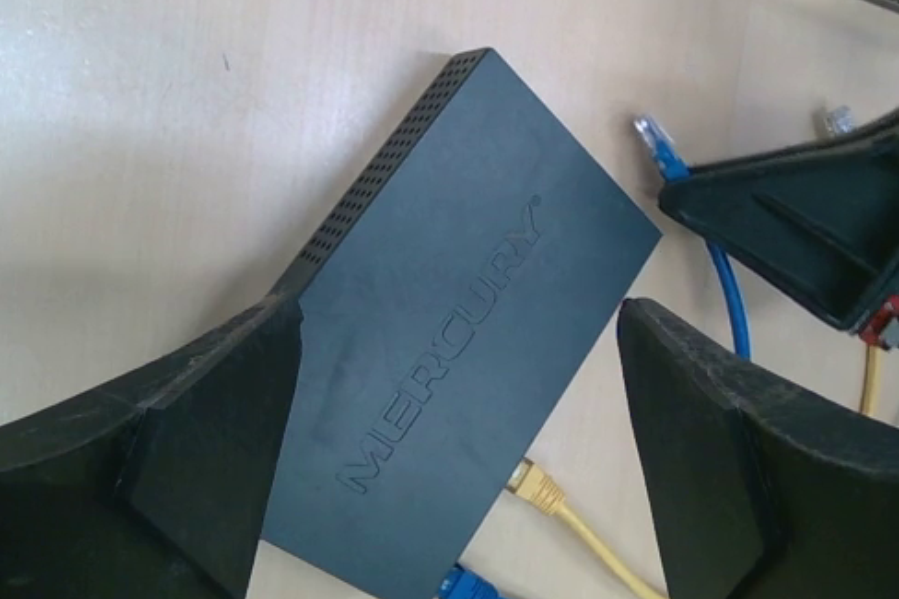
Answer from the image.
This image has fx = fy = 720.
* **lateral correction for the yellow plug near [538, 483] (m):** right: 0.024
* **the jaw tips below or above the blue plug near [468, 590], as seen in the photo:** above
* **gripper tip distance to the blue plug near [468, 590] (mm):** 150
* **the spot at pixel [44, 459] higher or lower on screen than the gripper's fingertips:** lower
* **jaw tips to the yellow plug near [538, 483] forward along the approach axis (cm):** 1.1
